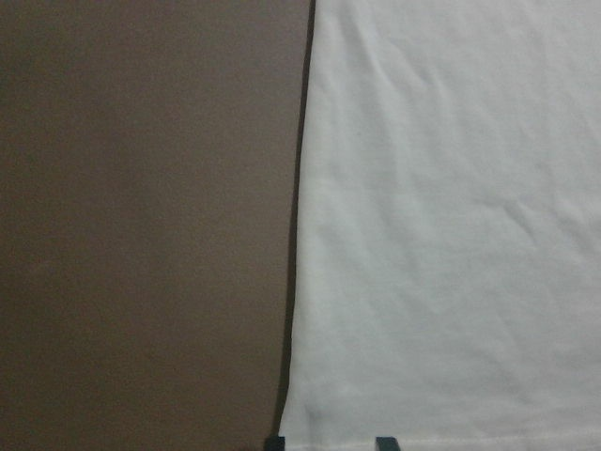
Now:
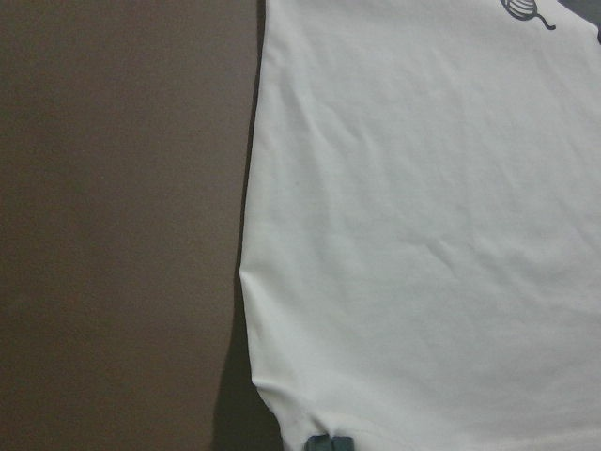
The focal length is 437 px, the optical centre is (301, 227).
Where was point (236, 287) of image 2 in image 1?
[290, 252]
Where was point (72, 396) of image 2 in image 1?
[108, 377]
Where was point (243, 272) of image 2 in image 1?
[300, 237]
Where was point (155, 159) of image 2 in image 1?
[197, 101]
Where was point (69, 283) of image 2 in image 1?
[102, 245]
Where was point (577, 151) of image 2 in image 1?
out of view
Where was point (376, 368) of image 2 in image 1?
[448, 347]
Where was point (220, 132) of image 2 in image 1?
[271, 72]
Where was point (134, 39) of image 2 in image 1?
out of view
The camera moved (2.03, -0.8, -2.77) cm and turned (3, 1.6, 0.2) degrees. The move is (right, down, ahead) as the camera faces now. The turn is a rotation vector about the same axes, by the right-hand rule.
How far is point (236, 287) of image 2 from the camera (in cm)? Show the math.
In image 1: (290, 252)
Lens distortion: small
With the camera's turn undone = (290, 252) rotated by (-3, -1.6, -0.2) degrees = (278, 275)
Shift in x = 278 - 236 = 42 px
Pixels from centre = 278 - 301 = -23 px
Depth = (focal length * move right - pixels from centre * move ahead) / shift = (437 * 2.03 - (-23) * (-2.77)) / 42 = (887.11 - 63.71) / 42 = 823.4 / 42 = 19.6 cm
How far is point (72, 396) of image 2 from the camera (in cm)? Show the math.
In image 1: (108, 377)
Lens distortion: small
With the camera's turn undone = (108, 377) rotated by (-3, -1.6, -0.2) degrees = (90, 406)
Shift in x = 90 - 72 = 18 px
Pixels from centre = 90 - 301 = -211 px
Depth = (focal length * move right - pixels from centre * move ahead) / shift = (437 * 2.03 - (-211) * (-2.77)) / 18 = (887.11 - 584.47) / 18 = 302.64 / 18 = 16.8 cm
